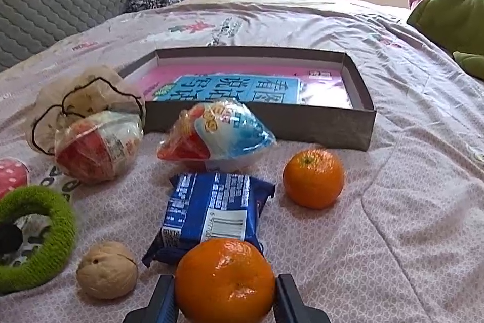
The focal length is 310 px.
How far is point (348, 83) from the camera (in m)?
0.36
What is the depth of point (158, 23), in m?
0.74
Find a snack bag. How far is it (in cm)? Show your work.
Location: (220, 135)
Endpoints: (188, 166), (248, 108)
Apparent size = √((248 − 188)² + (166 − 108)²) = 83 px
Physical size ≈ 5.7 cm
Distance from the camera = focal length × physical size / apparent size = 310 × 5.7 / 83 = 21.3 cm
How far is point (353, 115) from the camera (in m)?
0.24
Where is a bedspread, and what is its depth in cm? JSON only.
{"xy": [451, 192], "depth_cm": 19.8}
